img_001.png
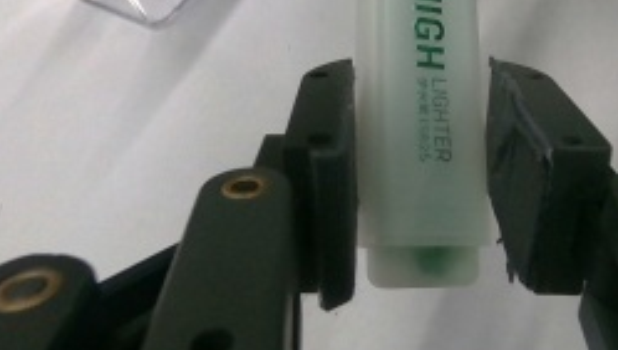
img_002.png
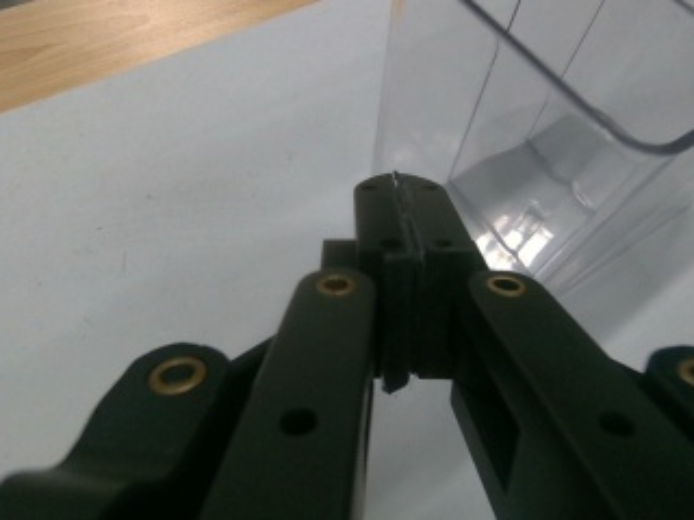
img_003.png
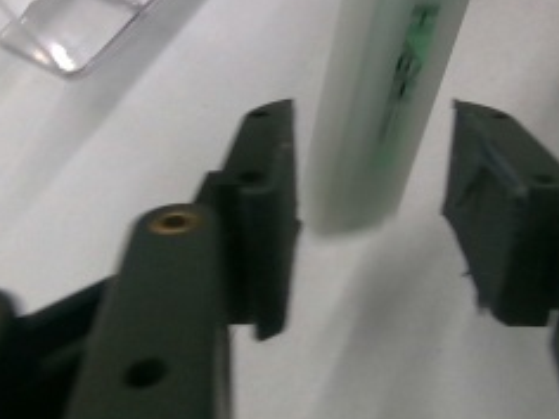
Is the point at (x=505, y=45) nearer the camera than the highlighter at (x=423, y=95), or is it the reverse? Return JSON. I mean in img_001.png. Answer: {"estimate": "highlighter at (x=423, y=95)"}
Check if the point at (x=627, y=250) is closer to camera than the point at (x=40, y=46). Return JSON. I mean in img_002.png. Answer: {"estimate": true}
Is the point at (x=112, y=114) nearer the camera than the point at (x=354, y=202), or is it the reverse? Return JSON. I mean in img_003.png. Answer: {"estimate": "point at (x=354, y=202)"}
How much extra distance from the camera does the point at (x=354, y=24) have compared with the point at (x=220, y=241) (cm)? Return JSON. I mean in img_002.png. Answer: {"estimate_cm": 5.8}
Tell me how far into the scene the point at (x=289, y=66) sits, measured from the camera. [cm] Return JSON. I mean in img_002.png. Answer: {"estimate_cm": 21.1}
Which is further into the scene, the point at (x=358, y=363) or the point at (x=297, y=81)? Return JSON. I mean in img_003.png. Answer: {"estimate": "point at (x=297, y=81)"}
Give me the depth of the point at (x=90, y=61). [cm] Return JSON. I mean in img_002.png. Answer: {"estimate_cm": 23.4}
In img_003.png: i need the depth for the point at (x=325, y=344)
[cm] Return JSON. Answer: {"estimate_cm": 14.6}
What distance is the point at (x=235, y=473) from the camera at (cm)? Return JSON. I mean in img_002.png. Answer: {"estimate_cm": 4.9}
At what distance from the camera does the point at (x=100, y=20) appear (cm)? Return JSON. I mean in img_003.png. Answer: {"estimate_cm": 23.2}
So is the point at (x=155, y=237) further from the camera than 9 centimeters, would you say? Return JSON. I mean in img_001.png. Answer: {"estimate": true}
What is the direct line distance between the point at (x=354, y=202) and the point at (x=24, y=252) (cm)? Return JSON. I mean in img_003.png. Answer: {"estimate_cm": 12.7}
